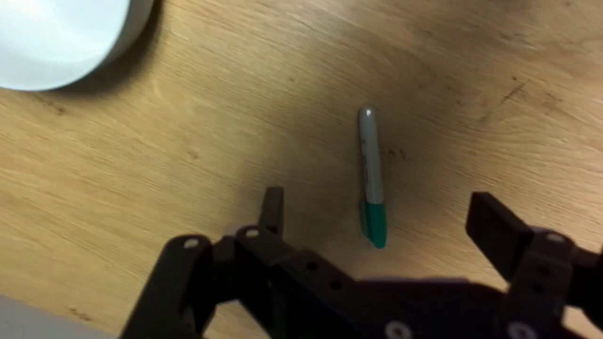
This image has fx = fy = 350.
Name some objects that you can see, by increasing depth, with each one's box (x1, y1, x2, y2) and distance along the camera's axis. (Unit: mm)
- white bowl: [0, 0, 154, 91], 275 mm
- green capped marker: [359, 106, 387, 249], 319 mm

